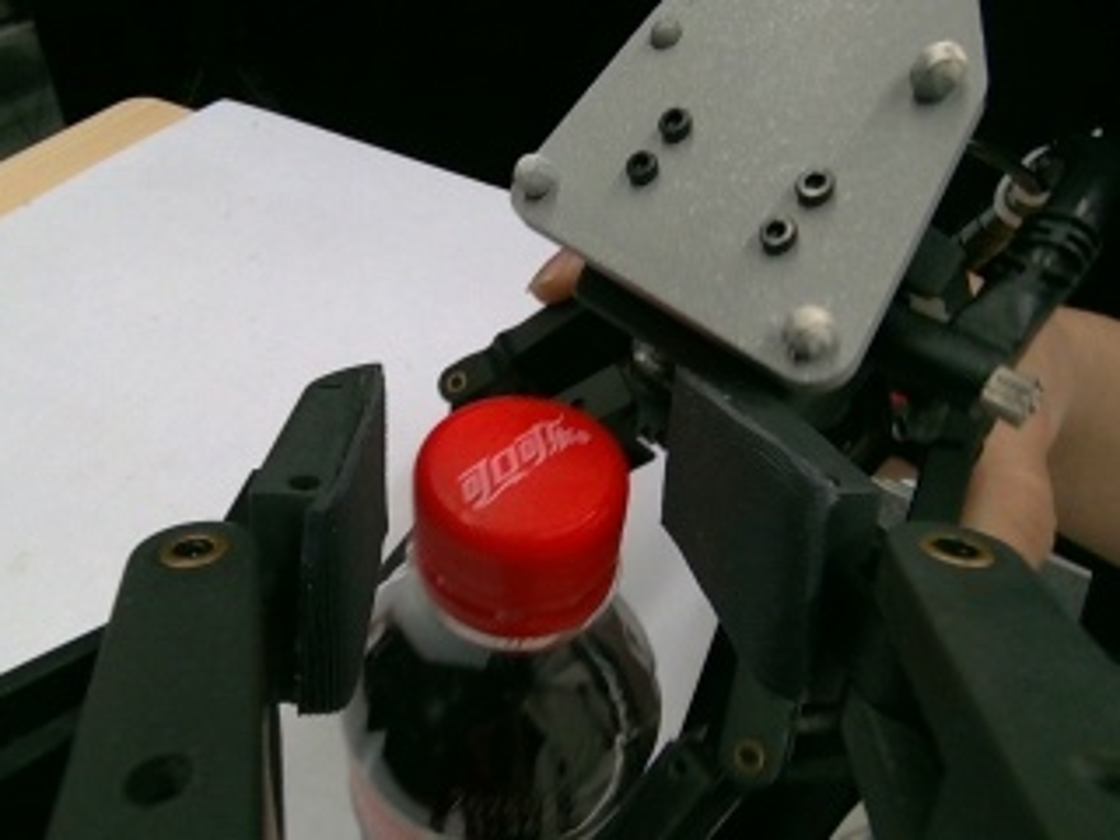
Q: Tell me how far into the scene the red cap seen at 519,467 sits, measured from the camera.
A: 10.8 centimetres.
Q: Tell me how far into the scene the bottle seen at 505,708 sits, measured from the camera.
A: 12.6 centimetres.
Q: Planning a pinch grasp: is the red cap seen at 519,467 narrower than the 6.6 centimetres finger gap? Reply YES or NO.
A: YES.
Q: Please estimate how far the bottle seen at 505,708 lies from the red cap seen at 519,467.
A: 4.5 centimetres.
